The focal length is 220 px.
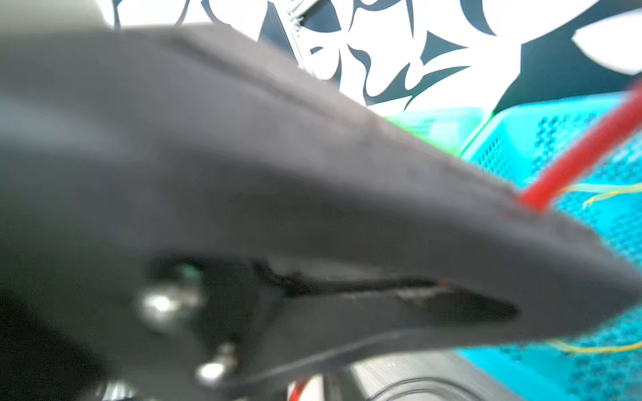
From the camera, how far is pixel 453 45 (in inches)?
16.10

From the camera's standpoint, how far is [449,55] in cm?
42.3

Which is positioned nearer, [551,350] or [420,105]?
[551,350]

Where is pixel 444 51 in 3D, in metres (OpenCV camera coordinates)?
(0.256, -0.265, 0.423)

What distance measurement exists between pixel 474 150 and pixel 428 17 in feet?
0.874

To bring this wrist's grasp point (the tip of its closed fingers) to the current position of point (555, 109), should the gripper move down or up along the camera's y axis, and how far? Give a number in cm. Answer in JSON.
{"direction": "up", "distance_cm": 16.6}

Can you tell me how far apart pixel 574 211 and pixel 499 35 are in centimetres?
27.0

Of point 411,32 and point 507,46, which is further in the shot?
point 411,32

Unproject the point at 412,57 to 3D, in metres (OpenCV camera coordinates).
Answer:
(0.217, -0.284, 0.473)

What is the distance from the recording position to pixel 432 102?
494 mm

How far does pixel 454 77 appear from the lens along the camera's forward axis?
1.430 ft

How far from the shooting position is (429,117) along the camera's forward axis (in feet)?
1.581

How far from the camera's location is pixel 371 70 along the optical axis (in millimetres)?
556

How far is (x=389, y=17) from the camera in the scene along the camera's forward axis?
0.456m

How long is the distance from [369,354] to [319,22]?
71.0 centimetres

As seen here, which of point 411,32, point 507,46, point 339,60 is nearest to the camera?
point 507,46

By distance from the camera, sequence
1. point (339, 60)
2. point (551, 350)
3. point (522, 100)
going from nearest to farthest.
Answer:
point (551, 350)
point (522, 100)
point (339, 60)

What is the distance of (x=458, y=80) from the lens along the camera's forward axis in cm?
43.4

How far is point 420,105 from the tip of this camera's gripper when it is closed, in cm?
55.8

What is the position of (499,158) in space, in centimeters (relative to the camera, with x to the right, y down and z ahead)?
(28.6, -6.1, 33.7)

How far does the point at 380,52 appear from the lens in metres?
0.513

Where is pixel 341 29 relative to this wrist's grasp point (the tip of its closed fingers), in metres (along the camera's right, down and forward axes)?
(0.079, -0.443, 0.453)

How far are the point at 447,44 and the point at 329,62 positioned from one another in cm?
31.5

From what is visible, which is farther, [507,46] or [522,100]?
[522,100]

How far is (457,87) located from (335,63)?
31.9 centimetres

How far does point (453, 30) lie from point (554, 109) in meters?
0.206
